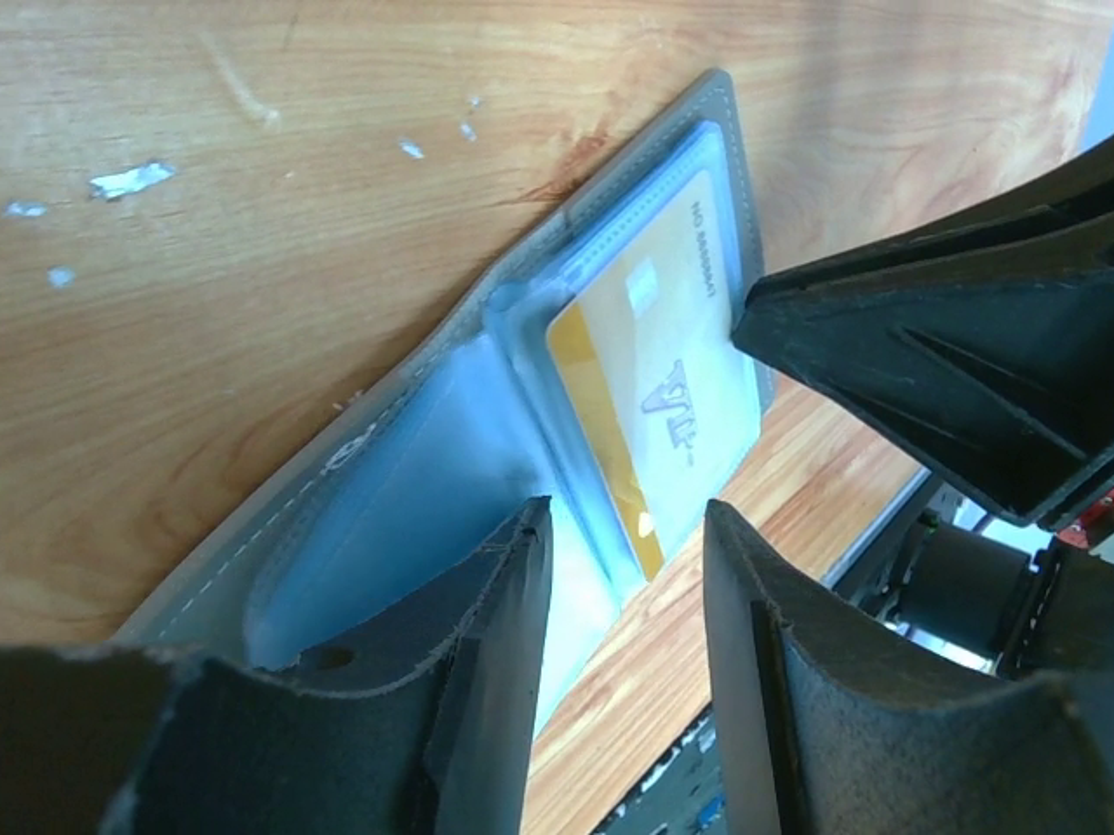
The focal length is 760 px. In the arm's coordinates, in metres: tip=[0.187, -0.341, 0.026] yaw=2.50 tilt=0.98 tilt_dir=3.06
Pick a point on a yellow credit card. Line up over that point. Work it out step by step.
Yellow credit card: at (651, 366)
Where the gripper would land: (587, 497)
Offset right in the image ≈ 0.019 m
Offset up in the image ≈ 0.023 m
Image right, in the arm's axes = (cos(yaw), sin(yaw)) = (cos(2.50), sin(2.50)) = (-0.801, 0.598)
Image up, in the arm's axes = (-sin(yaw), cos(yaw)) = (-0.598, -0.801)
Move = offset right · image right + offset up · image up = 0.019 · (-0.801, 0.598) + 0.023 · (-0.598, -0.801) = (-0.029, -0.007) m
New position = tip + move = (0.187, -0.341) + (-0.029, -0.007) = (0.158, -0.348) m
Length of the move = √((-0.029)² + (-0.007)²) = 0.030 m
Lined up before moving (within 0.02 m)? 0.030 ≥ 0.02, so no
